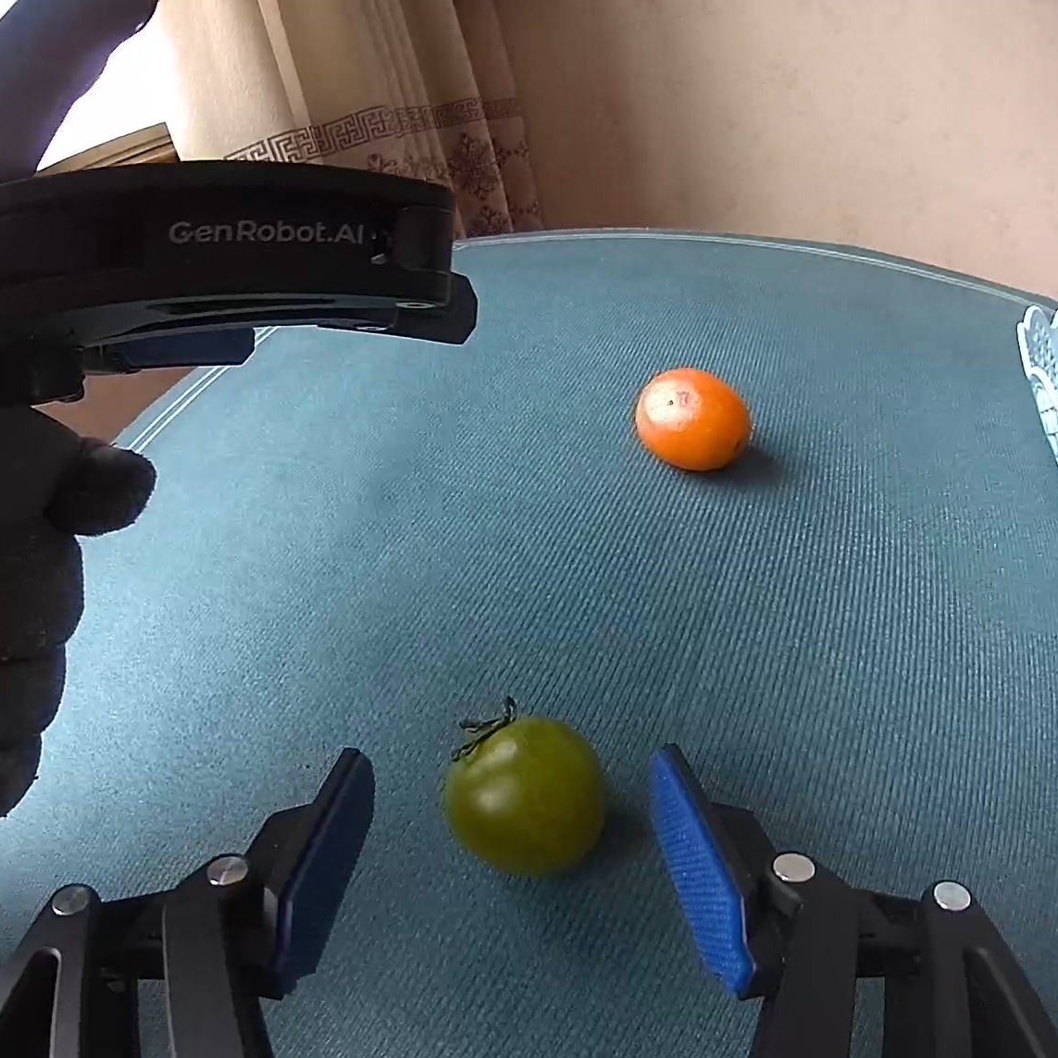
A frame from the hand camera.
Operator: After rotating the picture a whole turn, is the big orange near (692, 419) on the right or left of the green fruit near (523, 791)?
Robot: Right
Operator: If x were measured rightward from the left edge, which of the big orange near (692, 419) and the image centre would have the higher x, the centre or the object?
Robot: The object
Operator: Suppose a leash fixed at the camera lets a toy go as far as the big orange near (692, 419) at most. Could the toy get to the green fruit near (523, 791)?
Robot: Yes
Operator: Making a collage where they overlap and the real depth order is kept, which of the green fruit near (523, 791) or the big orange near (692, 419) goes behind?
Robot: The big orange
